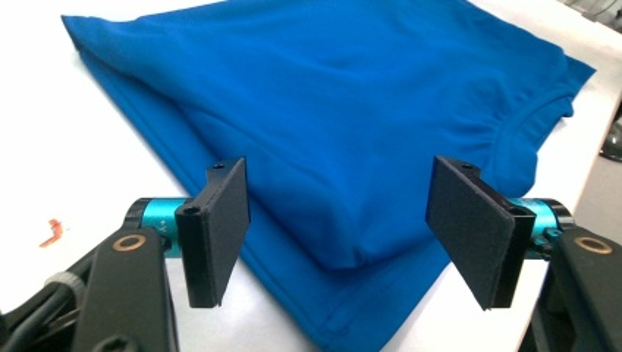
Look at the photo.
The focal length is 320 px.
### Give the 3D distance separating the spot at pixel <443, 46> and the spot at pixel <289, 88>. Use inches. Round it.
6 in

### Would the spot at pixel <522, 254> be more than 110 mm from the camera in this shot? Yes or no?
no

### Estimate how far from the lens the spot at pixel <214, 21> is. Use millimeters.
207 mm

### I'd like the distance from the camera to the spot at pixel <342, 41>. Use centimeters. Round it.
23 cm

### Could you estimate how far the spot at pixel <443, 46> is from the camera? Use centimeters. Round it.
26 cm

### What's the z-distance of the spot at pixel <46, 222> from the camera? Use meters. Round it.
0.12 m

